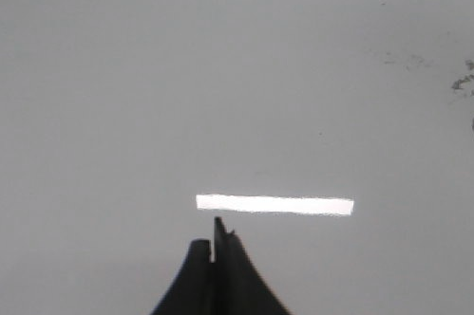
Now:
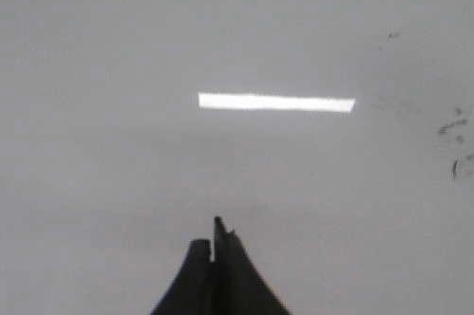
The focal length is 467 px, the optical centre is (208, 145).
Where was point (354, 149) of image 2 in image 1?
[364, 107]
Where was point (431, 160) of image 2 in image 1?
[449, 117]
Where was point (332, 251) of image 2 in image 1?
[348, 221]
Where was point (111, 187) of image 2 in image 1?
[99, 153]
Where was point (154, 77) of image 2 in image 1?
[149, 38]
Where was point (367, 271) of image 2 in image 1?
[390, 243]
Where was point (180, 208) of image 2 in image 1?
[174, 174]
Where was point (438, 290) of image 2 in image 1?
out of view
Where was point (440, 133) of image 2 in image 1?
[454, 88]
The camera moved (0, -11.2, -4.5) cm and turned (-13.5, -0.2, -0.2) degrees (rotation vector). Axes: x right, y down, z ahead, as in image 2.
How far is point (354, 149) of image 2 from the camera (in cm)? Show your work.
In image 1: (364, 107)
Lens distortion: small
With the camera's turn undone = (364, 107) rotated by (13.5, 0.2, 0.2) degrees = (374, -8)
Shift in y = -8 - 149 = -157 px
Pixels from centre = -8 - 145 = -153 px
Depth = (focal length * move down - pixels from centre * move ahead) / shift = (467 * (-11.2) - (-153) * (-4.5)) / (-157) = (-5230.4 - 688.5) / (-157) = -5918.9 / (-157) = 37.7 cm
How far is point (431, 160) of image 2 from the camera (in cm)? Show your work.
In image 1: (449, 117)
Lens distortion: small
With the camera's turn undone = (449, 117) rotated by (13.5, 0.2, 0.2) degrees = (462, 4)
Shift in y = 4 - 160 = -156 px
Pixels from centre = 4 - 145 = -141 px
Depth = (focal length * move down - pixels from centre * move ahead) / shift = (467 * (-11.2) - (-141) * (-4.5)) / (-156) = (-5230.4 - 634.5) / (-156) = -5864.9 / (-156) = 37.6 cm
